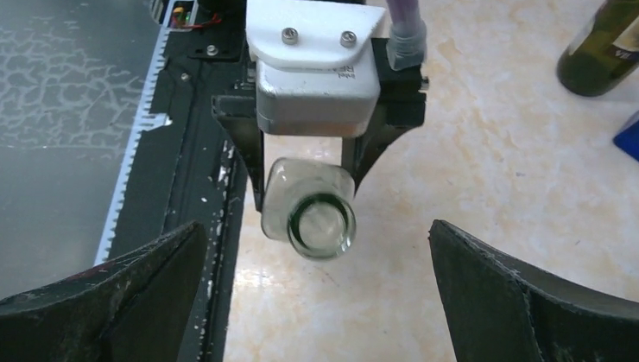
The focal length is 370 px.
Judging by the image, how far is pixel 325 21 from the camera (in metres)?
0.129

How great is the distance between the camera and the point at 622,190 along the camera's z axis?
1.328 ft

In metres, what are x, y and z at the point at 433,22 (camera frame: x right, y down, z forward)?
(0.156, -0.219, 0.506)

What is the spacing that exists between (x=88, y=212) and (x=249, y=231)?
182mm

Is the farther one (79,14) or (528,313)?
(79,14)

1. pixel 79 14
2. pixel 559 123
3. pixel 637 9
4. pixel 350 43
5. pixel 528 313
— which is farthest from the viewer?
pixel 79 14

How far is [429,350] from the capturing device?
35.7 cm

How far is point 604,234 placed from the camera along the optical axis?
0.388 metres

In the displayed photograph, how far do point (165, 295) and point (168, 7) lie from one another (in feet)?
1.739

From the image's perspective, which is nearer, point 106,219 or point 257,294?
point 257,294

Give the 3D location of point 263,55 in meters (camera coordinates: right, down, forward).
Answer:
(-0.018, -0.040, 0.120)

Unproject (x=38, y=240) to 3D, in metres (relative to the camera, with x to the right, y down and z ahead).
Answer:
(-0.306, 0.065, 0.410)

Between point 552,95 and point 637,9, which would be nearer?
point 637,9

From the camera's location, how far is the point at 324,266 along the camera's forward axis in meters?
0.391

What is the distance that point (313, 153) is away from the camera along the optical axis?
44.0cm

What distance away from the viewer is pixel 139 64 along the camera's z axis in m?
0.494

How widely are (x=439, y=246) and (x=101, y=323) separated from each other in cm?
10.8

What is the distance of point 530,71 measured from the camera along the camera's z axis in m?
0.469

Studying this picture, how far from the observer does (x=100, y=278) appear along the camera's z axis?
8.9 cm

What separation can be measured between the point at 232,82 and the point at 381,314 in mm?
331

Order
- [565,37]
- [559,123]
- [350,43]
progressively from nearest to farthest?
[350,43]
[559,123]
[565,37]

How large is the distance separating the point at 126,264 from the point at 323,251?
84 millimetres

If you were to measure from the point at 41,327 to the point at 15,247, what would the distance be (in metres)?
0.448
